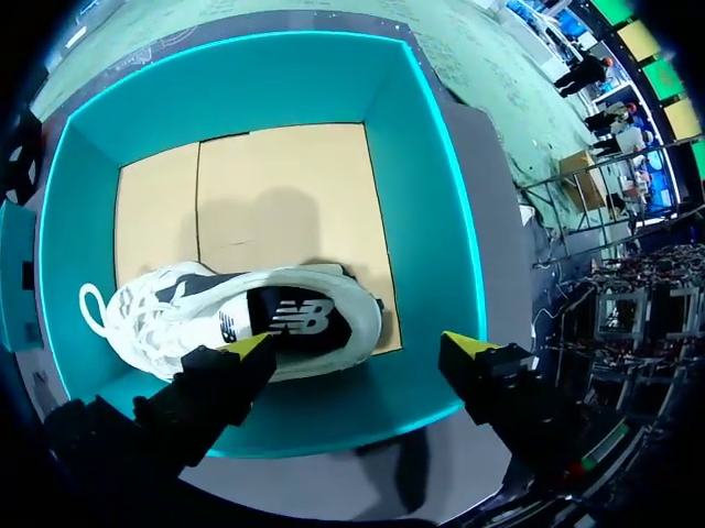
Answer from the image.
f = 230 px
Input: In this picture, how far from the camera is the spot at pixel column 370, row 370 (m)?
Output: 0.209 m.
Input: Check whether the distance from the camera to the spot at pixel column 378, row 256 exceeds 0.1 m. Yes or no?
Output: Yes.
Input: distance camera the spot at pixel column 375, row 333
(in m)
Output: 0.137 m.
